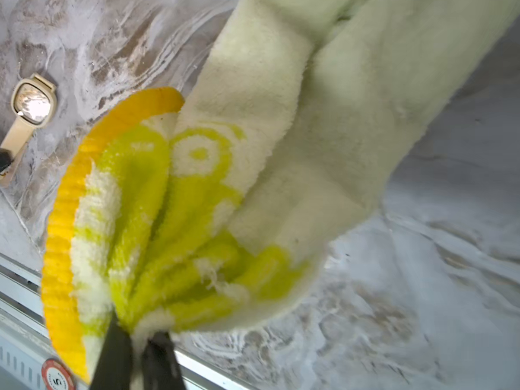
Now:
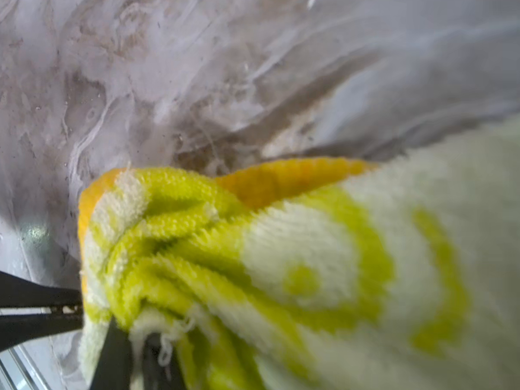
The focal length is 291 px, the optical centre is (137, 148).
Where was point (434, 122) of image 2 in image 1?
[180, 30]
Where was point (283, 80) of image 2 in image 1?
[132, 24]
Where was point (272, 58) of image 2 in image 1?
[126, 14]
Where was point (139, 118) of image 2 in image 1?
[69, 59]
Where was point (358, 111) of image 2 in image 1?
[159, 31]
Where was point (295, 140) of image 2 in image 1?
[141, 49]
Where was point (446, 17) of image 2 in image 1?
out of view
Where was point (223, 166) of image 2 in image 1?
[114, 71]
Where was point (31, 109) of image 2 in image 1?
out of view
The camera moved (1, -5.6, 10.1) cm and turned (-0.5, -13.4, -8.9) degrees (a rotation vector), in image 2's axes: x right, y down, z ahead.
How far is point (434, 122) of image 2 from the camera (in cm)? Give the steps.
In image 1: (180, 30)
Lens distortion: small, but non-square pixels can throw off triangulation
Depth ≈ 6.7 cm
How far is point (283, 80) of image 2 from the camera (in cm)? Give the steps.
In image 1: (132, 24)
Lens distortion: small, but non-square pixels can throw off triangulation
Depth ≈ 8.7 cm
